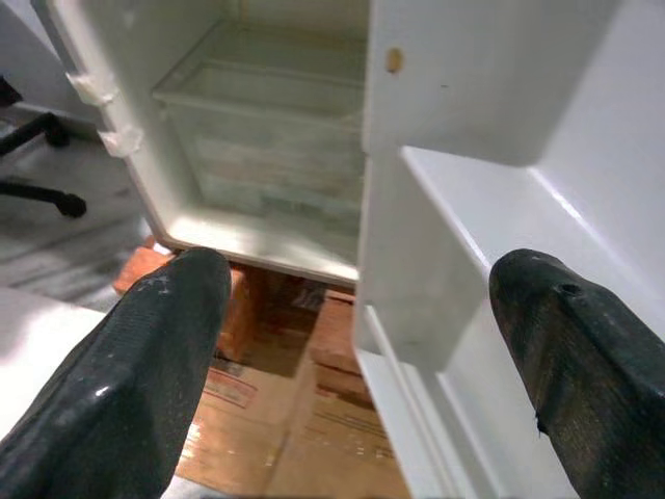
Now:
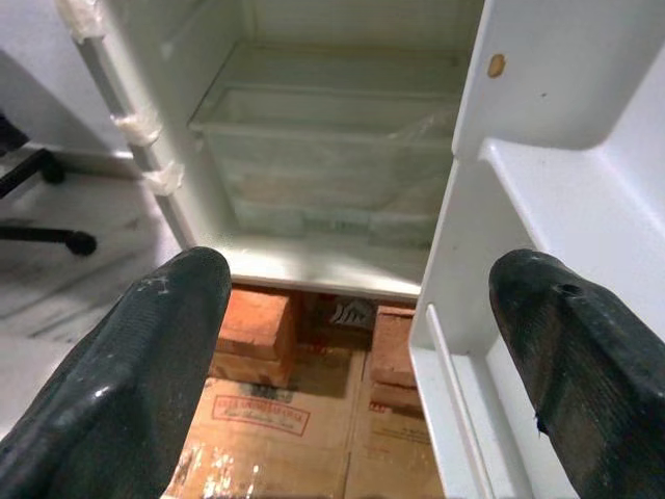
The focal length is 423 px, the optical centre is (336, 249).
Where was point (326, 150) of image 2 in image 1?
[279, 129]
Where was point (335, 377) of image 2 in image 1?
[288, 358]
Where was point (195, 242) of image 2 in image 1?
[156, 211]
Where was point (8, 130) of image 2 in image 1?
[5, 87]
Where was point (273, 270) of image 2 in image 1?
[230, 244]
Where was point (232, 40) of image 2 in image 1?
[212, 17]
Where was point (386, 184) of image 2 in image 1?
[337, 168]
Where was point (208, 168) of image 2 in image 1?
[172, 138]
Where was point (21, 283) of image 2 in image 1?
[10, 236]
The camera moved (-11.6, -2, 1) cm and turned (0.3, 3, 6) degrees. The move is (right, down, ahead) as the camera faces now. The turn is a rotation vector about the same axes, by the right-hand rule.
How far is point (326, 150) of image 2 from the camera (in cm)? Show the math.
Match in image 1: (279, 129)
Lens distortion: small
Without the rotation = (279, 129) rotated by (-0.3, -3, -6) degrees = (244, 138)
Disparity in x = 244 - 326 = -82 px
Pixels from centre = 244 - 336 = -92 px
Depth = (focal length * move right - pixels from centre * move ahead) / disparity = (423 * (-11.6) - (-92) * 1) / (-82) = (-4906.8 - (-92)) / (-82) = -4814.8 / (-82) = 58.7 cm
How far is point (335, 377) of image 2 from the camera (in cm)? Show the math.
Match in image 1: (288, 358)
Lens distortion: small
Without the rotation = (288, 358) rotated by (-0.3, -3, -6) degrees = (277, 367)
Disparity in x = 277 - 335 = -58 px
Pixels from centre = 277 - 336 = -59 px
Depth = (focal length * move right - pixels from centre * move ahead) / disparity = (423 * (-11.6) - (-59) * 1) / (-58) = (-4906.8 - (-59)) / (-58) = -4847.8 / (-58) = 83.6 cm
